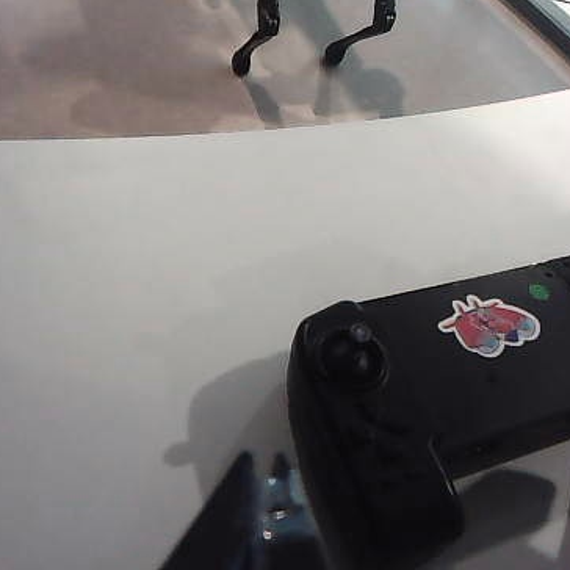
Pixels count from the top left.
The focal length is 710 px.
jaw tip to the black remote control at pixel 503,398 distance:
24.9 cm
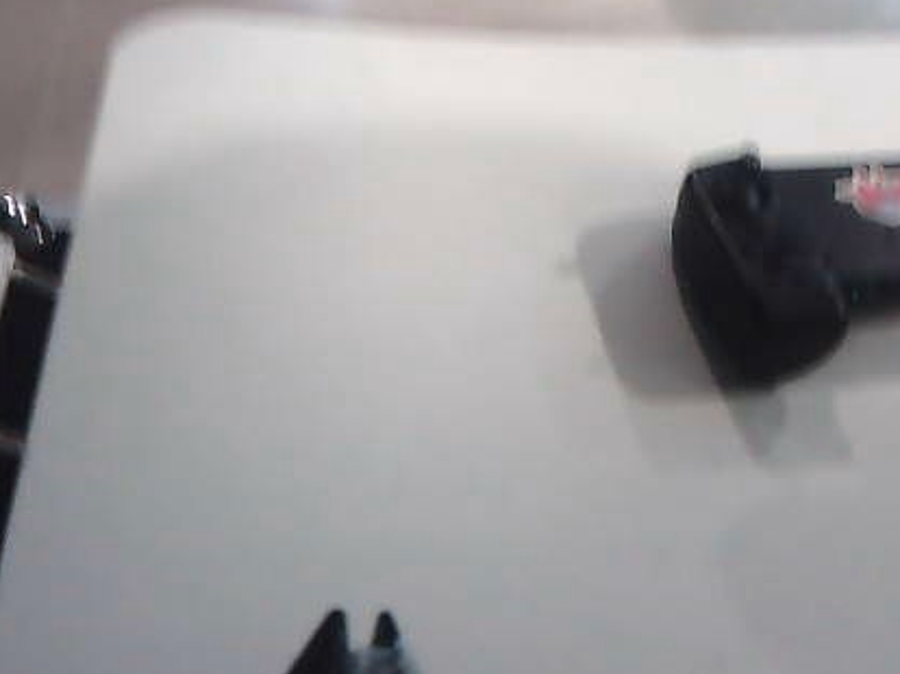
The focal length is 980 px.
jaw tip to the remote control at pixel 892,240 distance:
38.8 cm
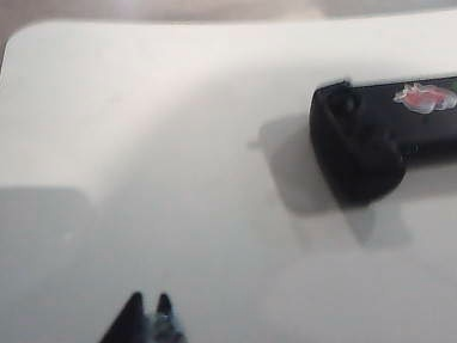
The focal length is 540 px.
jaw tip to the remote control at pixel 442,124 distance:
39.7 cm
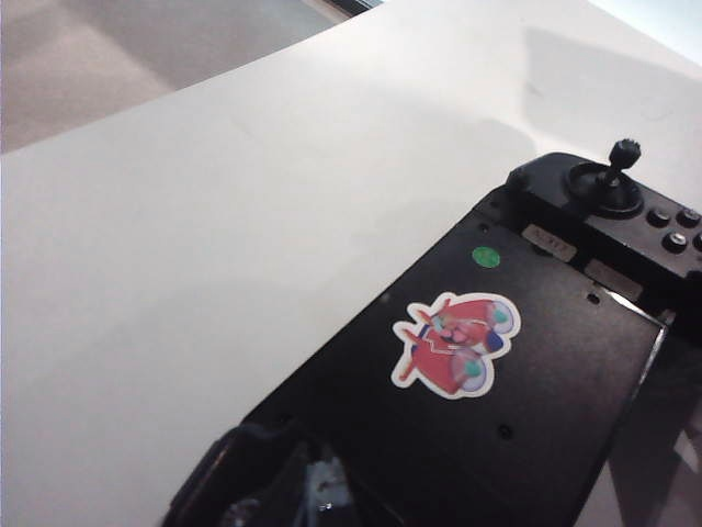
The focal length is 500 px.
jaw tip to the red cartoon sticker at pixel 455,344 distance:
7.6 cm
